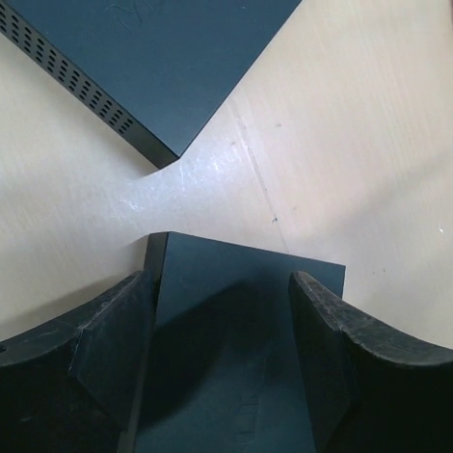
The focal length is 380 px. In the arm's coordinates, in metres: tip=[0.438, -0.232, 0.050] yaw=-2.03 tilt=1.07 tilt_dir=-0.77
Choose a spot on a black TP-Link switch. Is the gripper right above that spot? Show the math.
Black TP-Link switch: at (152, 65)
Where the gripper would land: (221, 277)
Offset right in the picture ≈ -0.028 m
Offset up in the picture ≈ 0.084 m
Picture right, in the arm's axes = (cos(yaw), sin(yaw)) = (cos(-2.03), sin(-2.03)) = (-0.443, -0.896)
Picture up, in the arm's axes = (-sin(yaw), cos(yaw)) = (0.896, -0.443)
Move = offset right · picture right + offset up · picture up = -0.028 · (-0.443, -0.896) + 0.084 · (0.896, -0.443) = (0.088, -0.012) m
Goal = tip + move = (0.438, -0.232) + (0.088, -0.012) = (0.526, -0.244) m
Distance to move = √(0.088² + (-0.012)²) = 0.089 m
Lined up (within 0.02 m)? 0.089 ≥ 0.02, so no
